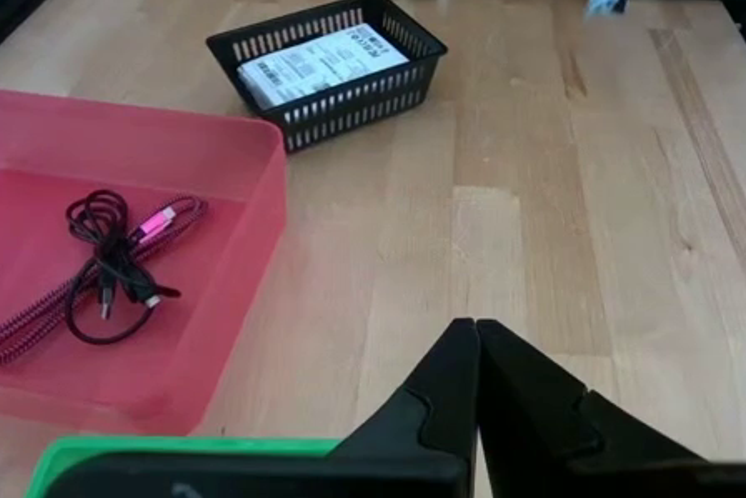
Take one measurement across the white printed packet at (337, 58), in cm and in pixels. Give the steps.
Physical size ≈ 12.1 cm
Endpoints: (248, 88), (389, 41)
Apparent size = sqrt((389 - 248)^2 + (88 - 41)^2) = 149 px
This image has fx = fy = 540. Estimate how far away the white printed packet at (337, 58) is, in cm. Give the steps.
Distance from the camera = focal length * physical size / apparent size = 540 * 12.1 / 149 = 43.9 cm
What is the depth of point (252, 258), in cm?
30.8
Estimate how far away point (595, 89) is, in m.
0.47
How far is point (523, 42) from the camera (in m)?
0.52
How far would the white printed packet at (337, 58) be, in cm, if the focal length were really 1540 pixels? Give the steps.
Distance from the camera = focal length * physical size / apparent size = 1540 * 12.1 / 149 = 125.1 cm
